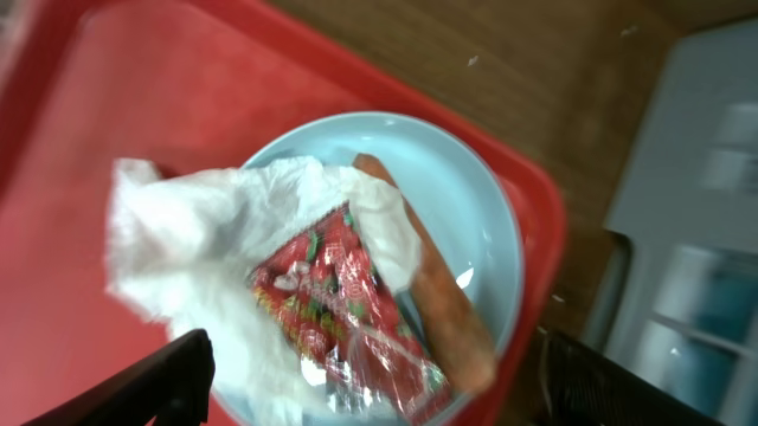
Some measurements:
Looking at the red wrapper and the white tissue, the one further back is the red wrapper.
The real width of the red wrapper is roughly 5.1 cm.
The vector from the white tissue seen at (x=198, y=225) to the red wrapper seen at (x=320, y=290) has a length of 6.0 cm.
